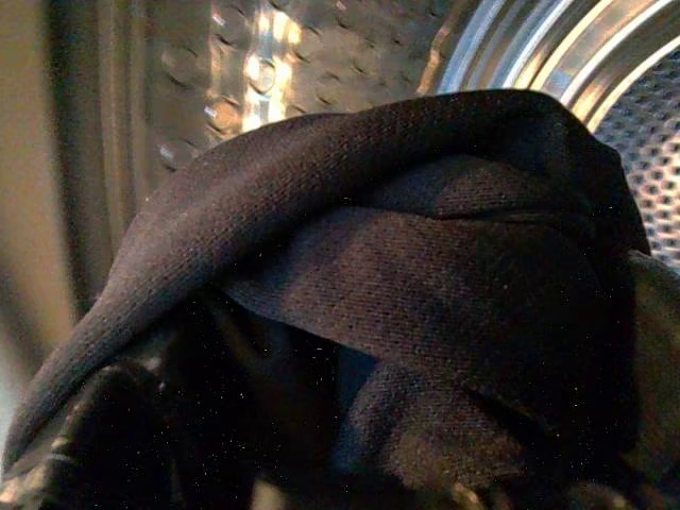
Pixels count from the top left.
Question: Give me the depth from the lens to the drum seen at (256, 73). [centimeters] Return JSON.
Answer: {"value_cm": 31}

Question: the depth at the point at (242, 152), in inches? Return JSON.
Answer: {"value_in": 3}

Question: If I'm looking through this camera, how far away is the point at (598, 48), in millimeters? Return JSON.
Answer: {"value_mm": 388}

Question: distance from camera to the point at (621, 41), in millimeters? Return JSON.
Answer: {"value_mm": 378}

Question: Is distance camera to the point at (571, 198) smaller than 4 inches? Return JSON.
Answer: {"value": true}

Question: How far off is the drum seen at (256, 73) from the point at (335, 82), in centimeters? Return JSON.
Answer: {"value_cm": 8}

